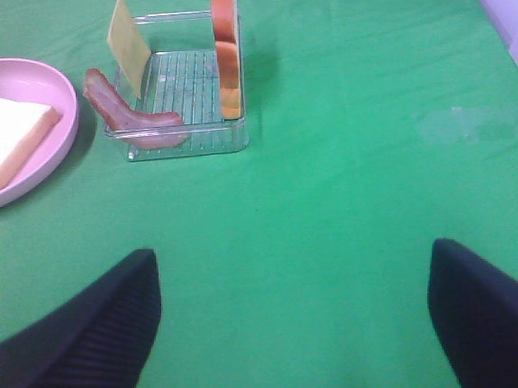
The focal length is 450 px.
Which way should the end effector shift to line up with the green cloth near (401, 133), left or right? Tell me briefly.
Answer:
Easy: right.
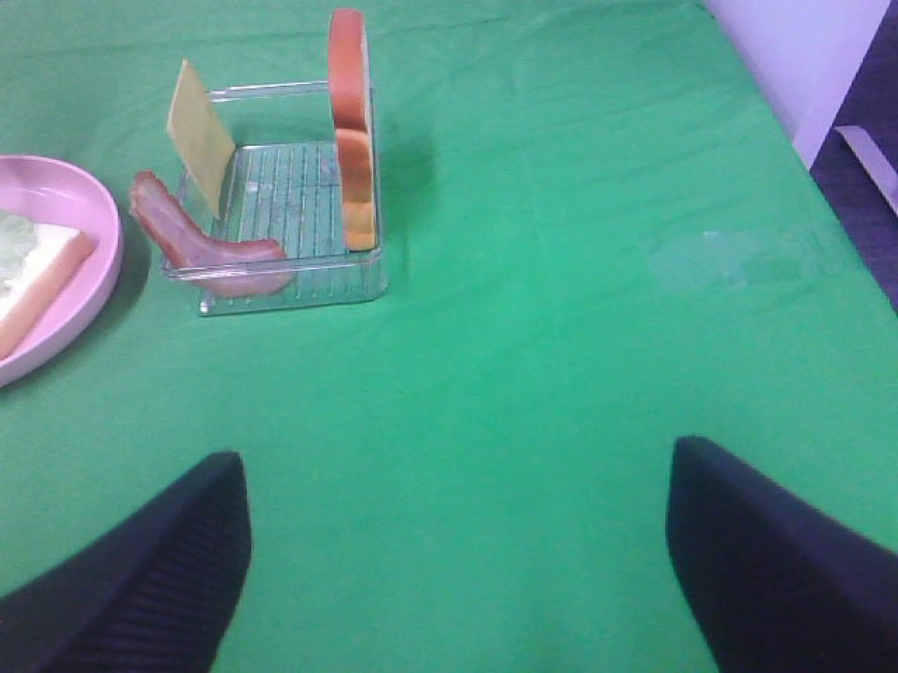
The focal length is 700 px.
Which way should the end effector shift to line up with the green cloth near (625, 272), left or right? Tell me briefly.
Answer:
Easy: right.
